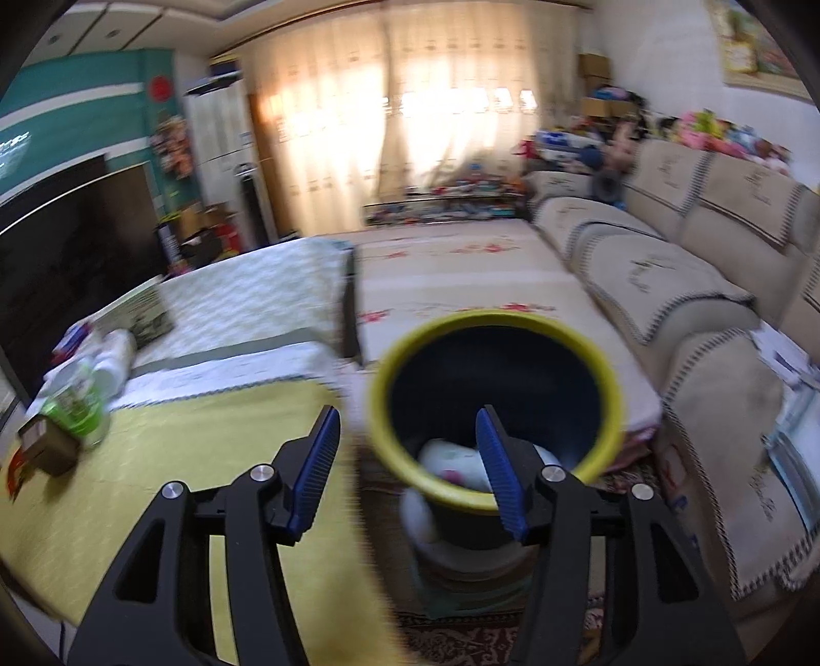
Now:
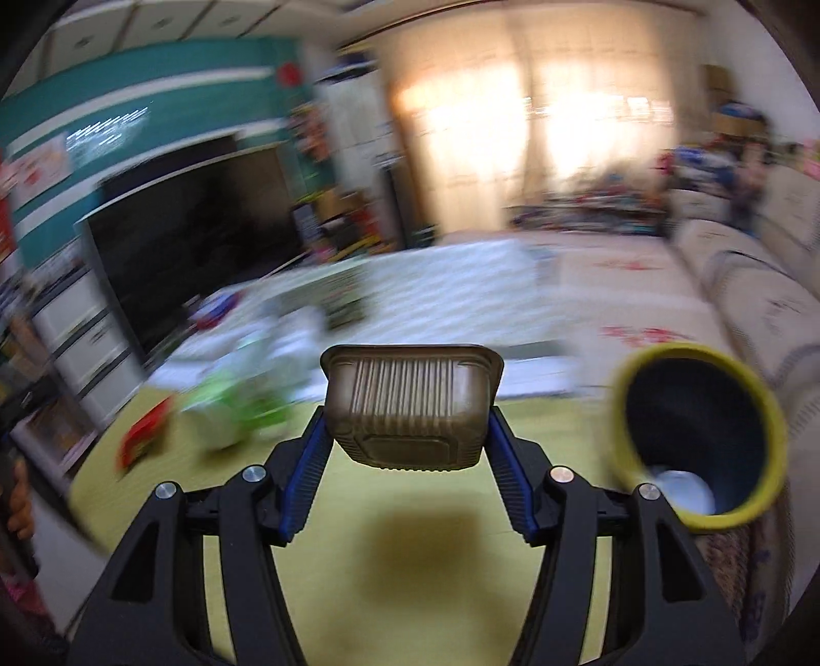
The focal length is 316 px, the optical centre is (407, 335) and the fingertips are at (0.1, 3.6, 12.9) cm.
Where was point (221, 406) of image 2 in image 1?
[49, 421]
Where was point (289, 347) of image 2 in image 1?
[97, 366]
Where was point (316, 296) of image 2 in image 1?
[123, 317]
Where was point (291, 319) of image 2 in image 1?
[104, 342]
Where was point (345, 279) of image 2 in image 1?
[143, 297]
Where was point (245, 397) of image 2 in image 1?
[62, 411]
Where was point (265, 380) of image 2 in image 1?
[71, 394]
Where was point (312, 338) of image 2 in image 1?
[117, 357]
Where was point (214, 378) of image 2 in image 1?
[47, 401]
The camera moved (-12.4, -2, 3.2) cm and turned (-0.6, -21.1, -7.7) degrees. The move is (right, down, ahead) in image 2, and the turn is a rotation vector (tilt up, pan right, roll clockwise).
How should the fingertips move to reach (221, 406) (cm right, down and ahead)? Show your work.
In image 1: (49, 421)
Lens distortion: too large to triangulate
Depth ≈ 21.4 cm
Right of the camera ≈ -14.7 cm
Down from the camera ≈ 5.6 cm
Offset = (right, down, depth) - fingertips = (-14.7, 5.6, 21.4) - (0.1, 3.6, 12.9) = (-14.8, 2.0, 8.5) cm
Would closing now pinch that exact spot? no
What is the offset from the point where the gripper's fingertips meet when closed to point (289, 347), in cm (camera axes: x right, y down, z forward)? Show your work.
In image 1: (97, 366)
Lens distortion: too large to triangulate
Depth ≈ 28.9 cm
Right of the camera ≈ -11.3 cm
Down from the camera ≈ 1.1 cm
Offset = (right, down, depth) - fingertips = (-11.3, 1.1, 28.9) - (0.1, 3.6, 12.9) = (-11.4, -2.5, 16.0) cm
Would closing now pinch that exact spot? no
